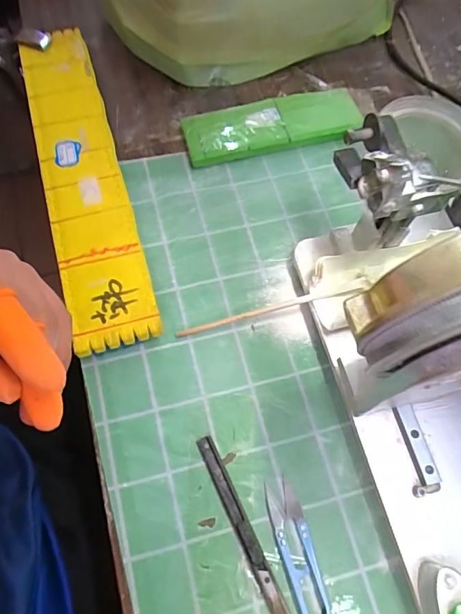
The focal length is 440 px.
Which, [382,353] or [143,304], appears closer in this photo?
[382,353]

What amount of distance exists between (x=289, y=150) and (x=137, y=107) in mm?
163

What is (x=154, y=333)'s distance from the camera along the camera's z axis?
34.8 cm

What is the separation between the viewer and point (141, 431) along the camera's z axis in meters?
0.337

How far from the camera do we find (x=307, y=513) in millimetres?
321

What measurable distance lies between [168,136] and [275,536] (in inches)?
14.56

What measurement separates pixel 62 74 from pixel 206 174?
0.173m

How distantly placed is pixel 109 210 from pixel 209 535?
266 millimetres

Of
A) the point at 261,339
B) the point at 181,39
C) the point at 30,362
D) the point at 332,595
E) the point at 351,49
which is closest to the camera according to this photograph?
the point at 30,362

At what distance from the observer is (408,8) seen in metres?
0.536

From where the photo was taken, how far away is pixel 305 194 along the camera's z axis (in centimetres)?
43.1

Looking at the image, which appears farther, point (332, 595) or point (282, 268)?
point (282, 268)

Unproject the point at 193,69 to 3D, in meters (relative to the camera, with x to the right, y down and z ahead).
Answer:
(-0.036, -0.236, 0.441)

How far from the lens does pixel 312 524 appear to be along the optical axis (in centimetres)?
31.9

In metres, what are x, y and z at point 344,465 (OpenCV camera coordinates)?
(0.086, 0.120, 0.336)

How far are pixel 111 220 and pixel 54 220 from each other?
49mm

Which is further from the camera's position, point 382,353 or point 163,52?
point 163,52

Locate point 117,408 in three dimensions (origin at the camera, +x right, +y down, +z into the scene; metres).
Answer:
(-0.088, 0.079, 0.344)

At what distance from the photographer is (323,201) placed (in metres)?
0.423

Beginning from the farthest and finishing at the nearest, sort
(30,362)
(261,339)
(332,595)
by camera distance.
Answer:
1. (261,339)
2. (332,595)
3. (30,362)

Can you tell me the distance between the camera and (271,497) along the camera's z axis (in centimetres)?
32.5

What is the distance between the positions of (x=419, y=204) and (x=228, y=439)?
0.712 ft

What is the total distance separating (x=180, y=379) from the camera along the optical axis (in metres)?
0.353
